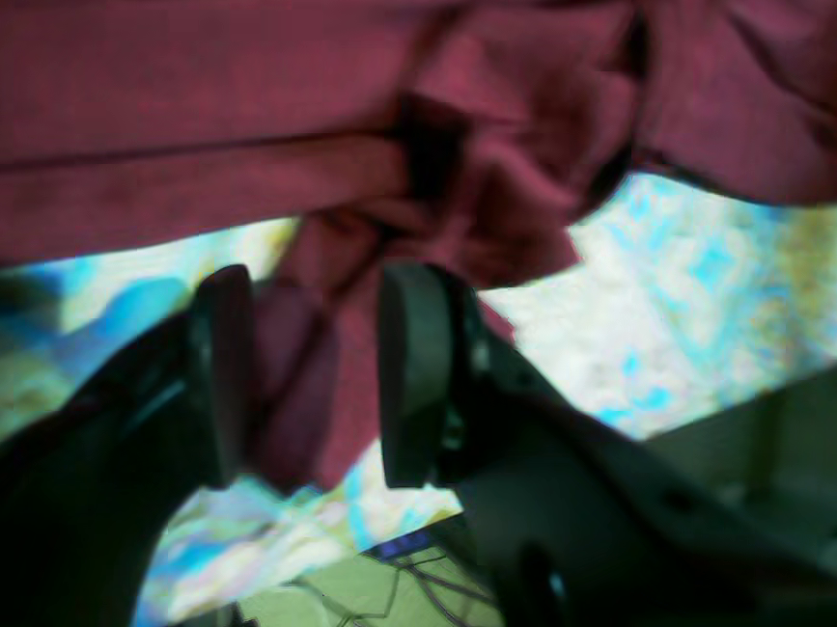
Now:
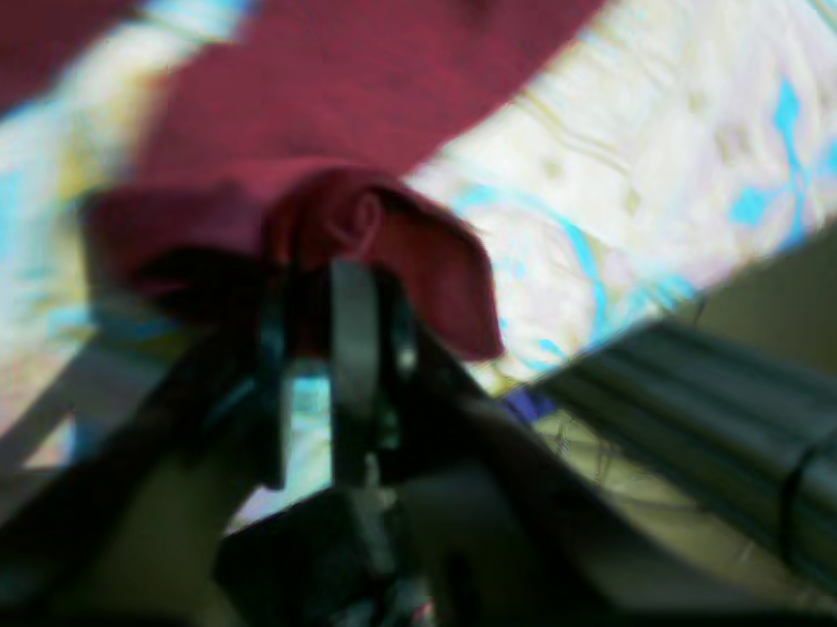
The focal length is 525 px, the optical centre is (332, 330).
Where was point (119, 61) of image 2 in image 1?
[265, 231]
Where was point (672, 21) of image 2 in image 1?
[580, 295]
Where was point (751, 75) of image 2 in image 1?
[616, 338]
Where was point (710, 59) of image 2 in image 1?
[596, 323]
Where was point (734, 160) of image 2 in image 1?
[600, 386]
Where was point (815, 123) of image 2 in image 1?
[646, 376]
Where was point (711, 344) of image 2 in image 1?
hidden
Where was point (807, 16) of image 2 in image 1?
[649, 311]
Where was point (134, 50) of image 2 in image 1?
[277, 228]
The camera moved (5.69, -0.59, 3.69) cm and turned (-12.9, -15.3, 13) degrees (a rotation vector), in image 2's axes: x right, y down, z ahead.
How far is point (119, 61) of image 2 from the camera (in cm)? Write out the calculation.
In image 1: (265, 231)
Lens distortion: small
With the camera's turn undone = (265, 231) rotated by (12.9, 15.3, -13) degrees = (369, 105)
Disparity in x = 369 - 119 = 250 px
Pixels from centre = 369 - 332 = 37 px
Depth = (focal length * move right - pixels from centre * move ahead) / disparity = (525 * 5.69 - 37 * 3.69) / 250 = (2987.25 - 136.53) / 250 = 2850.72 / 250 = 11.4 cm
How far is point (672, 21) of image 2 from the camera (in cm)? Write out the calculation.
In image 1: (580, 295)
Lens distortion: small
With the camera's turn undone = (580, 295) rotated by (12.9, 15.3, -13) degrees = (770, 64)
Disparity in x = 770 - 672 = 98 px
Pixels from centre = 770 - 332 = 438 px
Depth = (focal length * move right - pixels from centre * move ahead) / disparity = (525 * 5.69 - 438 * 3.69) / 98 = (2987.25 - 1616.22) / 98 = 1371.03 / 98 = 14.0 cm
